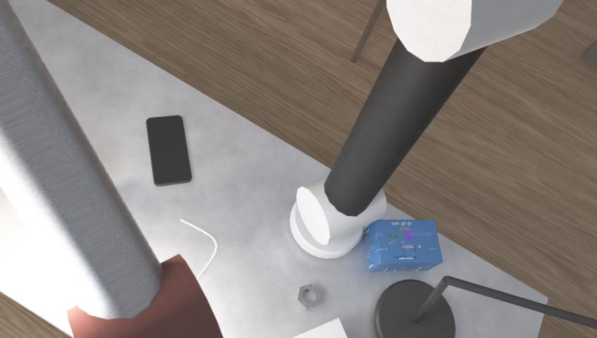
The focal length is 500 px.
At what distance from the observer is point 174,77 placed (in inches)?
40.28

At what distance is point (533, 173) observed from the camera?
1.989m

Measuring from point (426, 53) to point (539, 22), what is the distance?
110mm

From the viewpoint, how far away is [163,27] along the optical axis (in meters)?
1.928

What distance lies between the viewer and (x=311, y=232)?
0.867 m

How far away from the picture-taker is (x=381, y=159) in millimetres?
640

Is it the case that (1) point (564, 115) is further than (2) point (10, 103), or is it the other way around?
(1) point (564, 115)

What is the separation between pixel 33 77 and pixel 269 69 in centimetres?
169.3

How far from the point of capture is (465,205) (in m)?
1.861

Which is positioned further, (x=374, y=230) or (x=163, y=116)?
(x=163, y=116)

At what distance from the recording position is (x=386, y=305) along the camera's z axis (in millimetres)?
889

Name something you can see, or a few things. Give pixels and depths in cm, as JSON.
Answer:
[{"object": "phone", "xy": [168, 151], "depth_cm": 94.2}, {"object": "box", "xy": [402, 245], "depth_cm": 89.6}]

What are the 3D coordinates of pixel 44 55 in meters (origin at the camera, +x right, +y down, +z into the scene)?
(-0.505, -0.224, 0.984)

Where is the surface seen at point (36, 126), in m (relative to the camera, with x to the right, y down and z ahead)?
(-0.150, -0.024, 0.285)

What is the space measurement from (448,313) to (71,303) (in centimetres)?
65.1

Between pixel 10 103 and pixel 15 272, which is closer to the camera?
pixel 10 103

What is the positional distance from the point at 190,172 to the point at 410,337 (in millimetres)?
499

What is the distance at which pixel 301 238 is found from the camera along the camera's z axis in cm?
89.6
